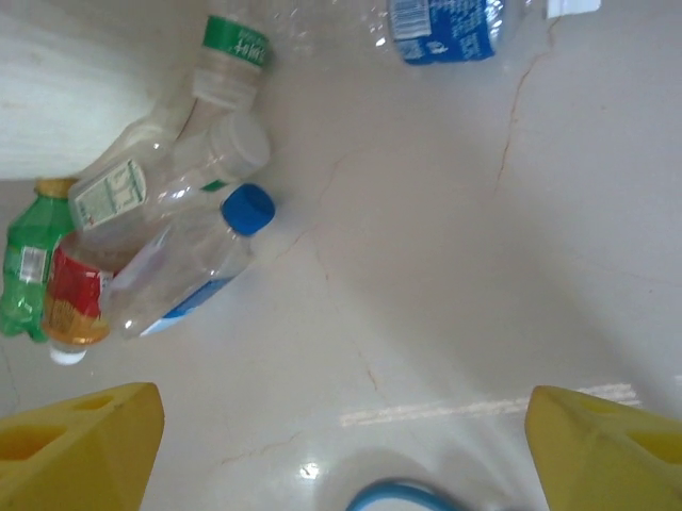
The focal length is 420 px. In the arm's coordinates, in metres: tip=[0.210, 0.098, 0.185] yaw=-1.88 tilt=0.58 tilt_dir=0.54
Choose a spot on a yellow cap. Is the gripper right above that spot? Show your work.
Yellow cap: at (55, 188)
Going straight down, the gripper lands at: (471, 288)
Error right in the picture: about -0.336 m
Error up in the picture: about 0.064 m
Picture right, in the arm's axes = (cos(yaw), sin(yaw)) = (cos(-1.88), sin(-1.88)) = (-0.304, -0.953)
Picture up, in the arm's axes = (-sin(yaw), cos(yaw)) = (0.953, -0.304)
Move = error right * picture right + error up * picture up = -0.336 * (-0.304, -0.953) + 0.064 * (0.953, -0.304) = (0.163, 0.301) m
New position = tip + move = (0.210, 0.098) + (0.163, 0.301) = (0.373, 0.399) m
Length of the move = sqrt(0.163^2 + 0.301^2) = 0.342 m
Lined up (within 0.02 m)? 0.342 >= 0.02, so no
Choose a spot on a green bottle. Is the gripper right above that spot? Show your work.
Green bottle: at (34, 234)
Going straight down, the gripper lands at: (471, 288)
Error right in the picture: about -0.351 m
Error up in the picture: about 0.024 m
Picture right, in the arm's axes = (cos(yaw), sin(yaw)) = (cos(-1.88), sin(-1.88)) = (-0.304, -0.953)
Picture up, in the arm's axes = (-sin(yaw), cos(yaw)) = (0.953, -0.304)
Move = error right * picture right + error up * picture up = -0.351 * (-0.304, -0.953) + 0.024 * (0.953, -0.304) = (0.130, 0.327) m
New position = tip + move = (0.210, 0.098) + (0.130, 0.327) = (0.340, 0.425) m
Length of the move = sqrt(0.130^2 + 0.327^2) = 0.352 m
Lined up (within 0.02 m)? 0.352 >= 0.02, so no
